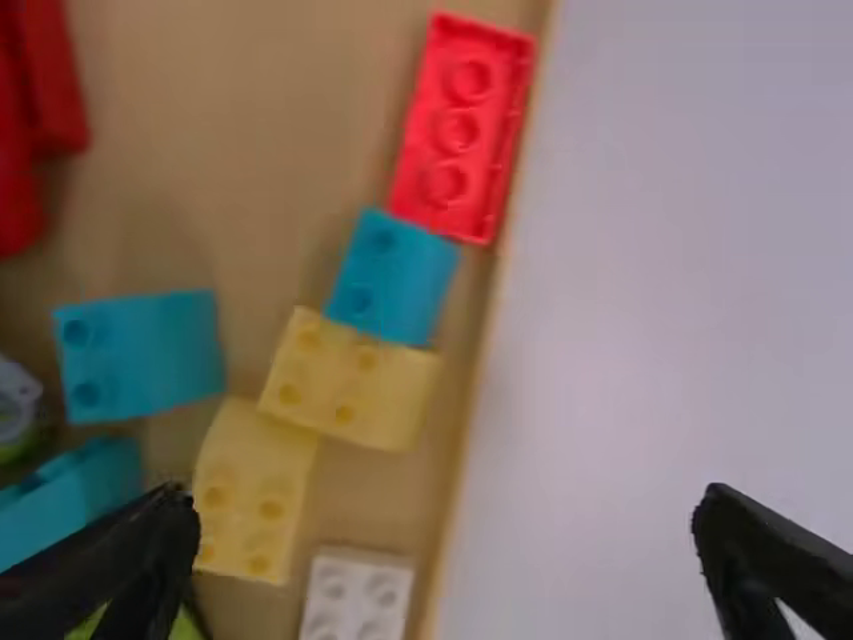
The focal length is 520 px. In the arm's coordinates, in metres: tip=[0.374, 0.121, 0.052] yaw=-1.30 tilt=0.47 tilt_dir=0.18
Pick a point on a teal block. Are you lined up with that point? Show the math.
Teal block: pixel (397, 270)
Spot straight below the gripper: (429, 430)
Gap right in the picture: about -0.009 m
Gap up in the picture: about 0.050 m
Picture right, in the arm's axes = (cos(yaw), sin(yaw)) = (cos(-1.30), sin(-1.30)) = (0.267, -0.964)
Picture up, in the arm's axes = (-sin(yaw), cos(yaw)) = (0.964, 0.267)
Move = gap right * picture right + gap up * picture up = -0.009 * (0.267, -0.964) + 0.050 * (0.964, 0.267) = (0.046, 0.022) m
Goal = tip + move = (0.374, 0.121) + (0.046, 0.022) = (0.420, 0.143) m
Length of the move = sqrt(0.046^2 + 0.022^2) = 0.051 m
Lined up (within 0.02 m)? 0.051 >= 0.02, so no
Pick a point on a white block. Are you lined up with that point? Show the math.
White block: pixel (360, 590)
Spot straight below the gripper: (429, 430)
Gap right in the picture: about -0.023 m
Gap up in the picture: about -0.049 m
Picture right, in the arm's axes = (cos(yaw), sin(yaw)) = (cos(-1.30), sin(-1.30)) = (0.267, -0.964)
Picture up, in the arm's axes = (-sin(yaw), cos(yaw)) = (0.964, 0.267)
Move = gap right * picture right + gap up * picture up = -0.023 * (0.267, -0.964) + (-0.049) * (0.964, 0.267) = (-0.053, 0.009) m
Goal = tip + move = (0.374, 0.121) + (-0.053, 0.009) = (0.321, 0.130) m
Length of the move = sqrt((-0.053)^2 + 0.009^2) = 0.054 m
Lined up (within 0.02 m)? 0.054 >= 0.02, so no
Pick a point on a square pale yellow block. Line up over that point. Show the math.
Square pale yellow block: pixel (348, 386)
Spot straight below the gripper: (429, 430)
Gap right in the picture: about -0.024 m
Gap up in the picture: about 0.017 m
Picture right, in the arm's axes = (cos(yaw), sin(yaw)) = (cos(-1.30), sin(-1.30)) = (0.267, -0.964)
Picture up, in the arm's axes = (-sin(yaw), cos(yaw)) = (0.964, 0.267)
Move = gap right * picture right + gap up * picture up = -0.024 * (0.267, -0.964) + 0.017 * (0.964, 0.267) = (0.010, 0.028) m
Goal = tip + move = (0.374, 0.121) + (0.010, 0.028) = (0.384, 0.149) m
Length of the move = sqrt(0.010^2 + 0.028^2) = 0.030 m
Lined up already (within 0.02 m)? 0.030 >= 0.02, so no
